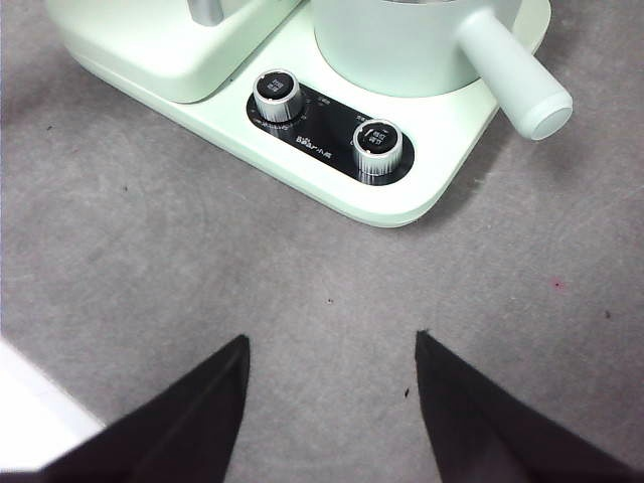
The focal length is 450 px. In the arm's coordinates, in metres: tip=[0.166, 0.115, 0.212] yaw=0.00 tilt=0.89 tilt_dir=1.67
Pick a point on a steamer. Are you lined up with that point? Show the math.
Steamer: at (404, 46)
Going straight down, the gripper lands at: (365, 433)
Gap right in the picture ≈ 0.037 m
Gap up in the picture ≈ 0.220 m
Picture right, in the arm's axes = (cos(yaw), sin(yaw)) = (cos(0.00), sin(0.00)) = (1.000, 0.000)
Picture up, in the arm's axes = (-sin(yaw), cos(yaw)) = (0.000, 1.000)
Move = gap right × picture right + gap up × picture up = 0.037 × (1.000, 0.000) + 0.220 × (0.000, 1.000) = (0.037, 0.220) m
New position = tip + move = (0.166, 0.115) + (0.037, 0.220) = (0.203, 0.335) m
Length of the move = √(0.037² + 0.220²) = 0.223 m
Lined up (within 0.02 m)? 0.223 ≥ 0.02, so no
